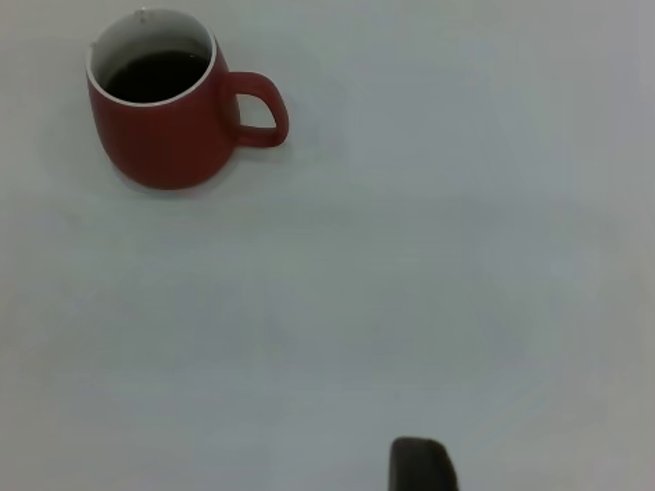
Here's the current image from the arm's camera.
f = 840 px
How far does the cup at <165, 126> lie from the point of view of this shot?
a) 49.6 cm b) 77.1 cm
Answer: a
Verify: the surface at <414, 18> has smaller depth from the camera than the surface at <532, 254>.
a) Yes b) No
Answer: b
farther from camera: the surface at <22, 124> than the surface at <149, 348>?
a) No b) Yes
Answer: b
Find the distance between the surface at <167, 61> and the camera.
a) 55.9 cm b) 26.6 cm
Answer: a
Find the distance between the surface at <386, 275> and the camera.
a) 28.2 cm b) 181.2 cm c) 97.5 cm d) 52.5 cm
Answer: d
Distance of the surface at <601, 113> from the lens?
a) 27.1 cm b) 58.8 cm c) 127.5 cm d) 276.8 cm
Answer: b
